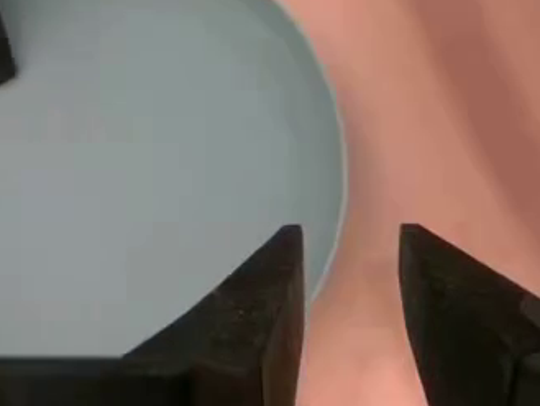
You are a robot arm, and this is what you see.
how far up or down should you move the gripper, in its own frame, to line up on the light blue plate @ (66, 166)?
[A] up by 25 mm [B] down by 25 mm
[B]
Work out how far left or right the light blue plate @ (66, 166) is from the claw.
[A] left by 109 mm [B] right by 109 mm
[A]
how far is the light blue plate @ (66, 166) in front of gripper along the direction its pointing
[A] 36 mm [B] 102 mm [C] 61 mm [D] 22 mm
[B]
